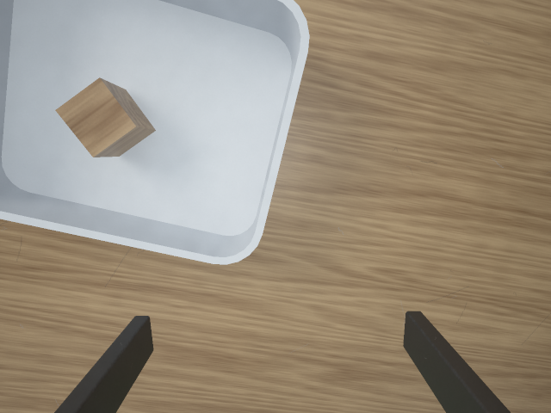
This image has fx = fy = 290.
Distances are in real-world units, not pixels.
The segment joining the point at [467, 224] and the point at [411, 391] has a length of 14.6 cm.
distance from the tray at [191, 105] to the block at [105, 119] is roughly 5.1 cm
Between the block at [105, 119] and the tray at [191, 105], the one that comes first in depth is the block.
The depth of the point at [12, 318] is 20.7 cm.
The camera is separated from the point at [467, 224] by 21.1 cm.
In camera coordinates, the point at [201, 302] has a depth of 21.2 cm.
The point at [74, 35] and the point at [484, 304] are 34.1 cm apart.
